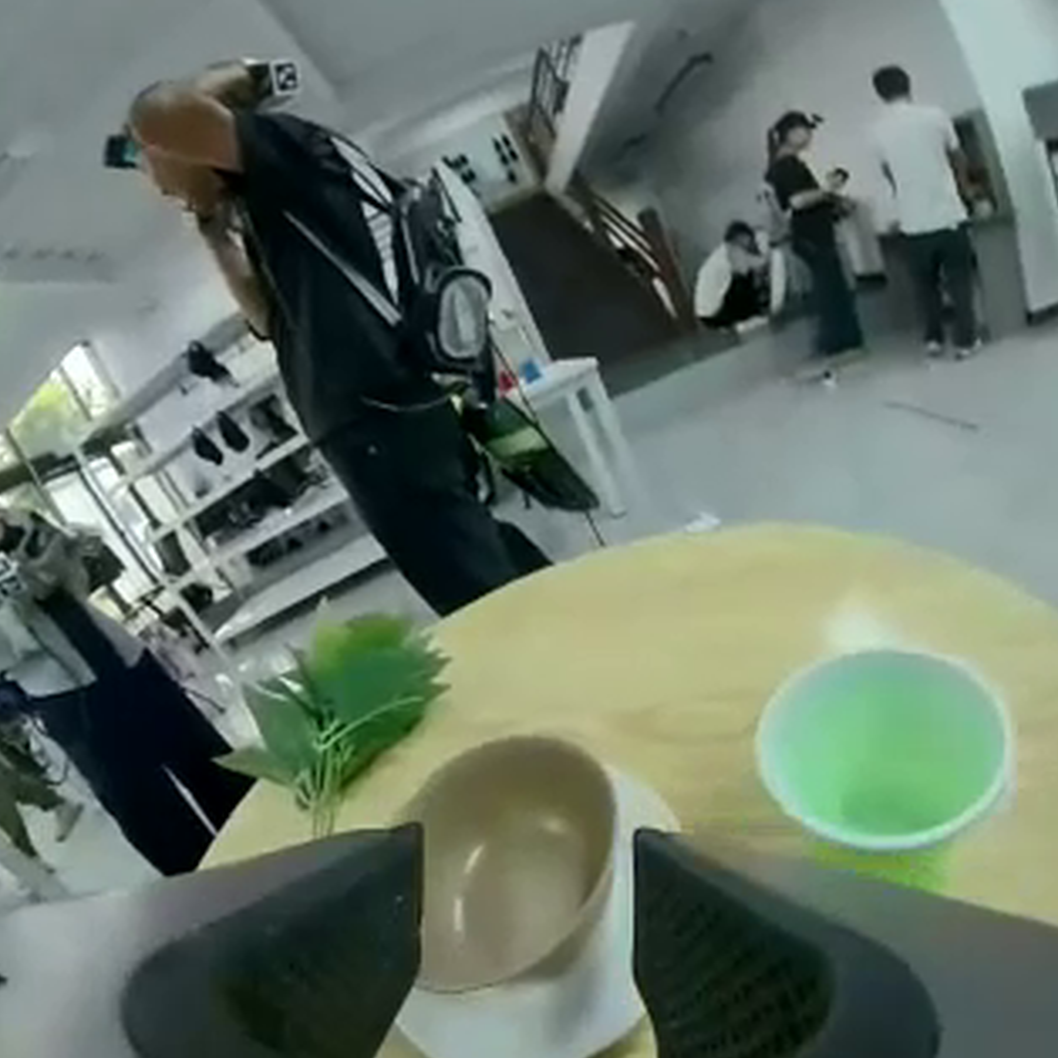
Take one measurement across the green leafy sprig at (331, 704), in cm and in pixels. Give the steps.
Actual span ≈ 16.5 cm
Endpoints: (267, 780), (408, 616)
Apparent span = √((408 − 267)² + (780 − 616)²) = 216 px
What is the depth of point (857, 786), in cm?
16.2
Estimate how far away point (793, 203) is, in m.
2.276
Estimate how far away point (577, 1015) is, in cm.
13.8
